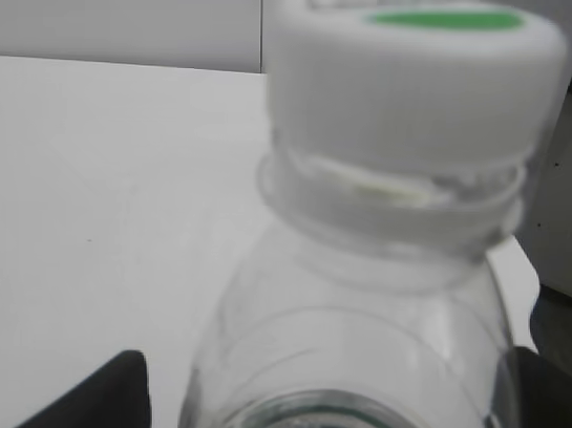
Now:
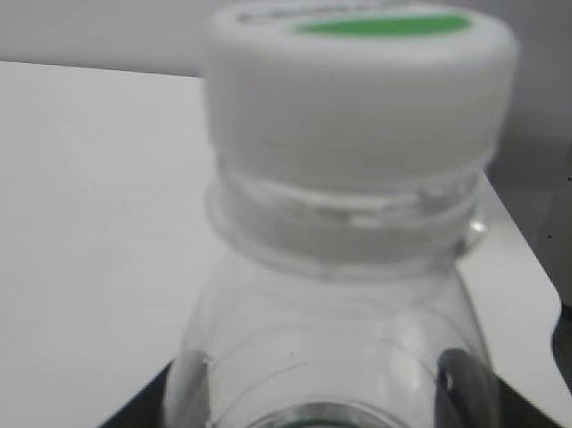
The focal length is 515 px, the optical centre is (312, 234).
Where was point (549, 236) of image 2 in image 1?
[537, 221]
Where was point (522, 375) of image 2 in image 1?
hidden
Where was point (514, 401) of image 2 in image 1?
on the gripper
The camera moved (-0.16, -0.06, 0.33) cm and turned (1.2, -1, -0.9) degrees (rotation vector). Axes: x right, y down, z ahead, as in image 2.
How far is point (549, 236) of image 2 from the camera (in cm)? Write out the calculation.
In image 1: (537, 221)
Lens distortion: small
With the camera's turn undone = (537, 221) rotated by (-1.2, 1, 0.9) degrees = (548, 235)
Shift in x = 548 − 549 = -1 px, too small to triangulate
Depth by eye ≈ 117.1 cm
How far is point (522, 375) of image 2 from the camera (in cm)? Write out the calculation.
In image 1: hidden, so can't triangulate
Depth by eye ≈ 25.4 cm
